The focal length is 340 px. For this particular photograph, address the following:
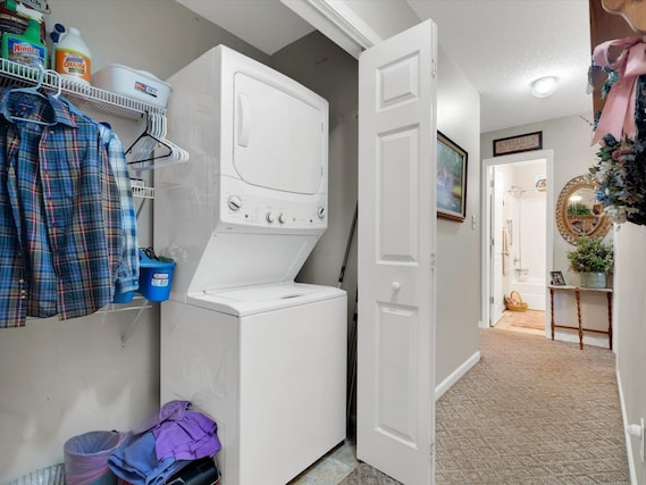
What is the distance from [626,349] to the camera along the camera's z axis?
2.13 m

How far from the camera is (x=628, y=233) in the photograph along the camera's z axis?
2.04 metres

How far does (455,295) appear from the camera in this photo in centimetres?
278

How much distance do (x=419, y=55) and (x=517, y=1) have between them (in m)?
1.09

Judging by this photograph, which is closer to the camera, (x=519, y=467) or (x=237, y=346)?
(x=237, y=346)

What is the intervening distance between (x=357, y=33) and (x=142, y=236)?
151 cm

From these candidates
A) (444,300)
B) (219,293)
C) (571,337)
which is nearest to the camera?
(219,293)

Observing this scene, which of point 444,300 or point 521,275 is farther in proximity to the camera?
point 521,275

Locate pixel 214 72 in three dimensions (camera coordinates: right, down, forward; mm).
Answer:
(-471, -736, 1458)

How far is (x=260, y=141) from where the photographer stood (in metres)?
1.58

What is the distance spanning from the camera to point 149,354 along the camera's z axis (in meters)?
1.83

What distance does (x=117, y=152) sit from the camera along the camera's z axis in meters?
1.32

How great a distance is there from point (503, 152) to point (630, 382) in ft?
10.4

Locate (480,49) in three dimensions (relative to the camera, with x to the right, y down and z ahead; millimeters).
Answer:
(1193, -1460, 2543)

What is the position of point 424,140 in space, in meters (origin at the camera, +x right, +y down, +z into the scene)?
(0.45, -0.46, 1.51)

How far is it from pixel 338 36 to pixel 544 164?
17.4 feet

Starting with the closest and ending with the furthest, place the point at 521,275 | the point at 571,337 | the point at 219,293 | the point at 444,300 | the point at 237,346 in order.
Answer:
the point at 237,346 → the point at 219,293 → the point at 444,300 → the point at 571,337 → the point at 521,275

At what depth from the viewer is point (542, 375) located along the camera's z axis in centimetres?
289

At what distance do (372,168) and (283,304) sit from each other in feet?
2.62

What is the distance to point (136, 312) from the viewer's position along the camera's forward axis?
69.9 inches

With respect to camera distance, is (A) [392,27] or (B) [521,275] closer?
(A) [392,27]

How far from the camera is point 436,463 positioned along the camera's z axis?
1.76 m

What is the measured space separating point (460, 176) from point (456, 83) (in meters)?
0.76
